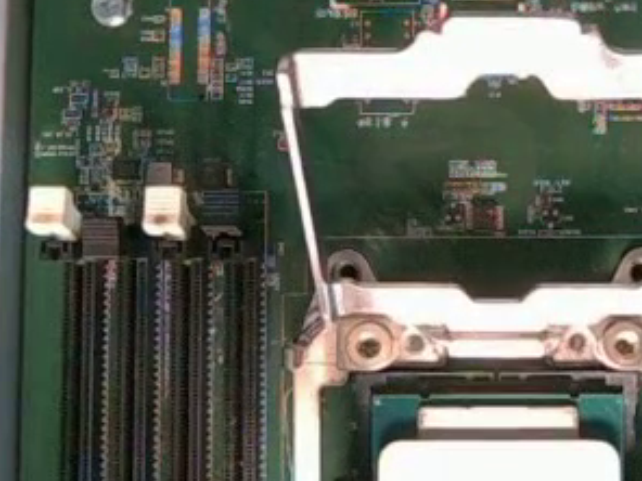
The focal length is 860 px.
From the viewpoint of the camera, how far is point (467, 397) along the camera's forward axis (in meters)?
0.154

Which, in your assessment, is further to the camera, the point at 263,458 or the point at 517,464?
the point at 263,458

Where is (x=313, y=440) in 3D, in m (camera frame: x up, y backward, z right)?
(-0.037, -0.166, -0.001)

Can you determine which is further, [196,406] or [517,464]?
[196,406]

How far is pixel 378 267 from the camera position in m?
0.164

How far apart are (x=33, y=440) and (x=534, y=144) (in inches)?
4.33

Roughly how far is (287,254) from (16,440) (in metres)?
0.063

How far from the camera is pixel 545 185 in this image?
158 mm

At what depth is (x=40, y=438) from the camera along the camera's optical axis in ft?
0.573

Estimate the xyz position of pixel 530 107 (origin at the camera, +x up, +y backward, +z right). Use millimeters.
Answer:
(25, -158, 40)

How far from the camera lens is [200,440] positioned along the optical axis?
0.554 feet

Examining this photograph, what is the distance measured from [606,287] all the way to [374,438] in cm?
4.9

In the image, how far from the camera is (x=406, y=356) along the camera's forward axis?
0.517 ft

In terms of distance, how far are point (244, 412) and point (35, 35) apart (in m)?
0.084

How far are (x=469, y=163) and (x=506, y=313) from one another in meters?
0.029

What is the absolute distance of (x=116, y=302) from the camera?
0.169 m

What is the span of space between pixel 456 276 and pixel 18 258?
8.4 centimetres

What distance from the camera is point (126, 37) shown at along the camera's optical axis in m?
0.172

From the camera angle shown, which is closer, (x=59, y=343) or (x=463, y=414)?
(x=463, y=414)

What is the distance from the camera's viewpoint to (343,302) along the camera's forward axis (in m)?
0.160

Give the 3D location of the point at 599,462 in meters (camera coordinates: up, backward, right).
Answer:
(-0.038, -0.144, 0.047)
